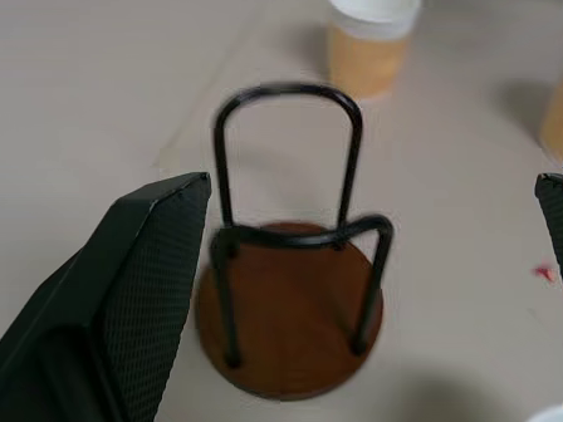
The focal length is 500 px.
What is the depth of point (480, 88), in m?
0.43
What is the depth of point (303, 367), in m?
0.25
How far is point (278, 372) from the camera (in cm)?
24.9
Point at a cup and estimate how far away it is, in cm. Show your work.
Position in the image: (375, 6)
Endpoints: (329, 36), (410, 33)
Size in the image = √((410 − 329)² + (36 − 33)²) = 81 px
Actual size ≈ 6.0 cm
Depth = focal length × actual size ÷ size in the image = 500 × 6.0 ÷ 81 = 37.0 cm
